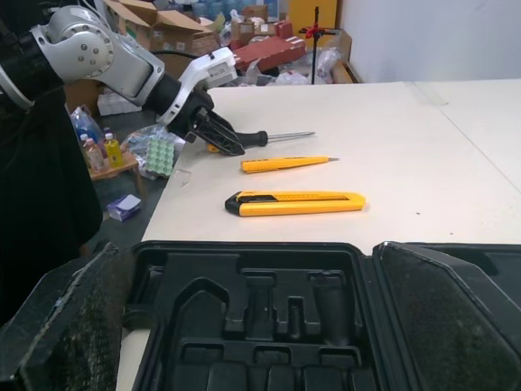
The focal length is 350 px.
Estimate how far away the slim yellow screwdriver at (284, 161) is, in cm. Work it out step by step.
Physical size: about 10.4 cm
Edge pixels: (241, 167), (327, 157)
Size in pixels = sqrt((327 - 241)^2 + (167 - 157)^2) = 87 px
Distance from the camera = focal length * physical size / size in pixels = 350 * 10.4 / 87 = 41.8 cm
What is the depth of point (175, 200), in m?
0.379
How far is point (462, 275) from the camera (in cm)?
6.9
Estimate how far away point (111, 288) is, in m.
0.081
